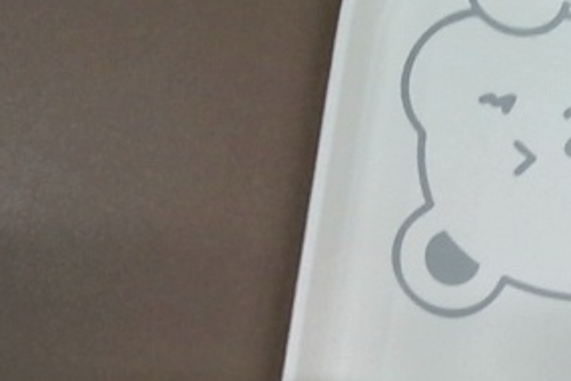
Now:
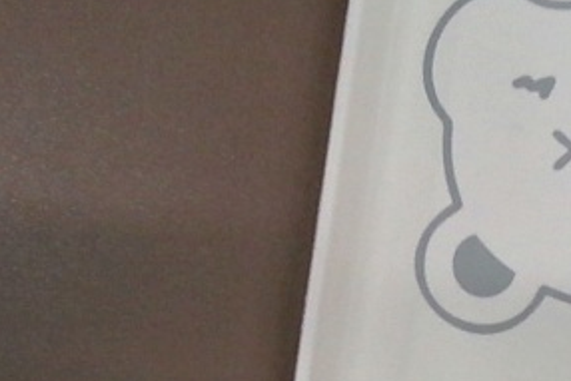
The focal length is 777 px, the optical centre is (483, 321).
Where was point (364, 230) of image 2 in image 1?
[347, 225]
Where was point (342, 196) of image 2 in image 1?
[329, 195]
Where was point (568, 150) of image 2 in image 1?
[526, 158]
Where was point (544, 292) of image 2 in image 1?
[504, 281]
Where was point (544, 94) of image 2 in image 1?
[506, 109]
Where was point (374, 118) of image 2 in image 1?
[357, 128]
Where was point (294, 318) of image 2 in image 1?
[285, 301]
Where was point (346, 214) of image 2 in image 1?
[332, 211]
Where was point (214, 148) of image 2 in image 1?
[216, 152]
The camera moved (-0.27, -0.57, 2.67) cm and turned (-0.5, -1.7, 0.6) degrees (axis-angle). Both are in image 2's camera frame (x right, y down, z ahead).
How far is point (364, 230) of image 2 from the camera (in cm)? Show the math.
Same point in image 1: (347, 225)
Lens distortion: small
Corrected for the turn = (347, 225) rotated by (0.5, 1.7, -0.6) degrees = (369, 220)
Parallax in y = 220 − 230 = -10 px
Pixels from centre = 220 − 321 = -101 px
Depth = (focal length × move down − pixels from centre × move ahead) ÷ parallax = (777 × (-0.57) − (-101) × 2.67) ÷ (-10) = (-442.89 − (-269.67)) ÷ (-10) = -173.22 ÷ (-10) = 17.3 cm
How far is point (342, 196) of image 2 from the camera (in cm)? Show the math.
Same point in image 1: (329, 195)
Lens distortion: small
Corrected for the turn = (329, 195) rotated by (0.5, 1.7, -0.6) degrees = (351, 190)
Parallax in x = 351 − 342 = 9 px, too small to triangulate
Estimated depth ≈ 17.6 cm
